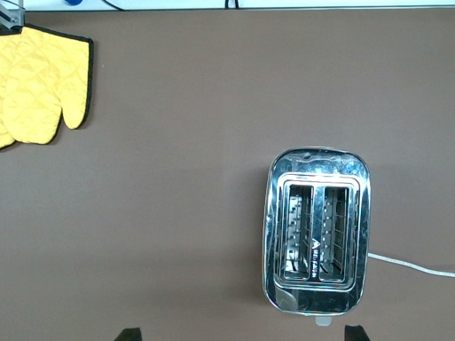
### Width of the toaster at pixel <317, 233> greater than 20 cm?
no

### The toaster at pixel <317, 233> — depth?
about 0.500 m

